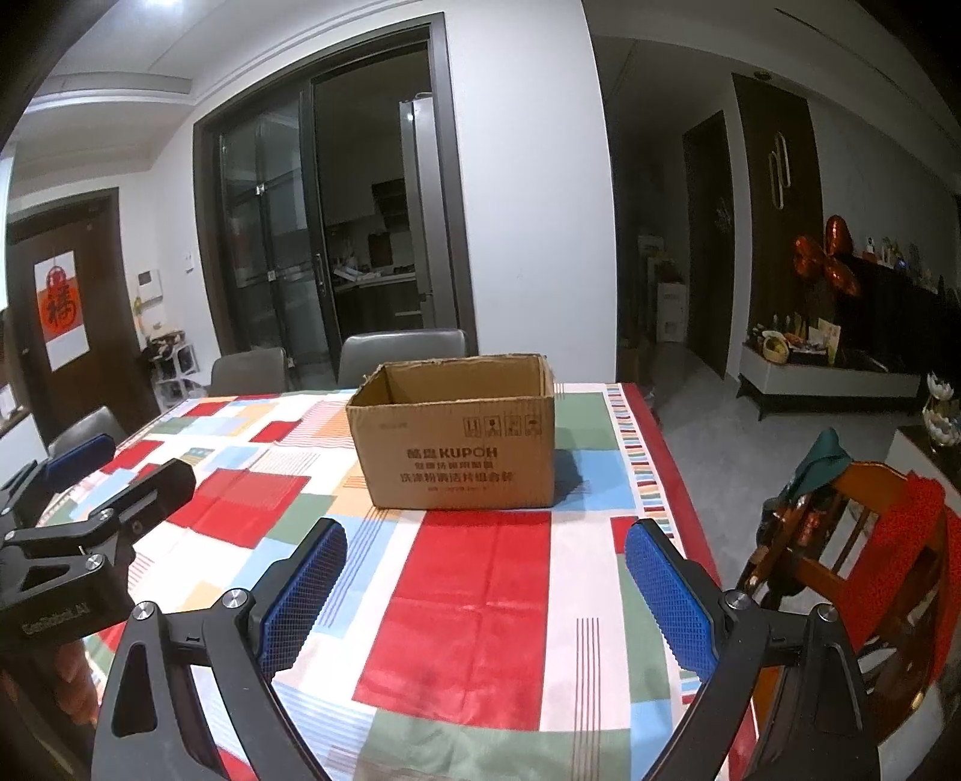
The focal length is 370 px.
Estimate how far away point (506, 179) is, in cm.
123.7
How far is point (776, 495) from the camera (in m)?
1.293
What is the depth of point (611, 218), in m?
1.245
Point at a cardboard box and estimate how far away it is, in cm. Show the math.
Position in the image: (458, 432)
Edge pixels: (353, 439), (553, 429)
Span in pixels = sqrt((553 - 353)**2 + (439 - 429)**2) = 200 px
Physical span ~ 22.9 cm
Depth = focal length * physical span / span in pixels = 370 * 22.9 / 200 = 42.4 cm
